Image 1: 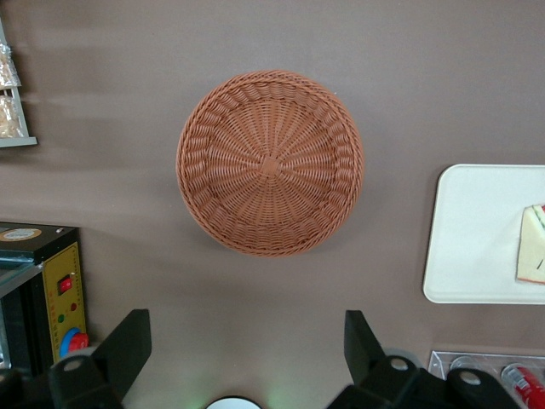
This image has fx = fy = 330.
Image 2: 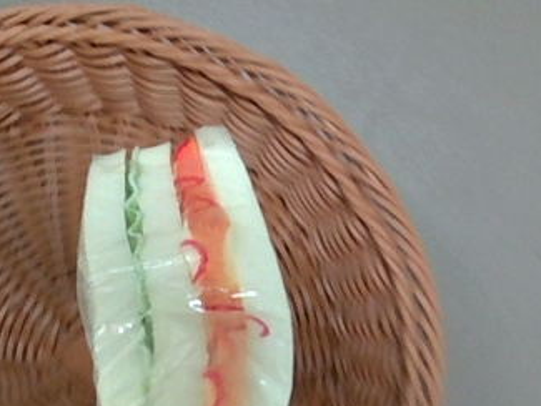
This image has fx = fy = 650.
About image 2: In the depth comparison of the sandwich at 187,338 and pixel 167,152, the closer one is the sandwich at 187,338.
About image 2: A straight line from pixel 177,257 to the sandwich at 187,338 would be 0.9 inches long.
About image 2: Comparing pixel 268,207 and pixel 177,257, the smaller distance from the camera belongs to pixel 177,257.
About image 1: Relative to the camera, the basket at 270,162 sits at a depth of 21.9 inches.
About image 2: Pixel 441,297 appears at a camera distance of 12.3 inches.
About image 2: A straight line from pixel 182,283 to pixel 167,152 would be 1.8 inches long.
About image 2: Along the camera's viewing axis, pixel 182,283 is 6.2 inches out.
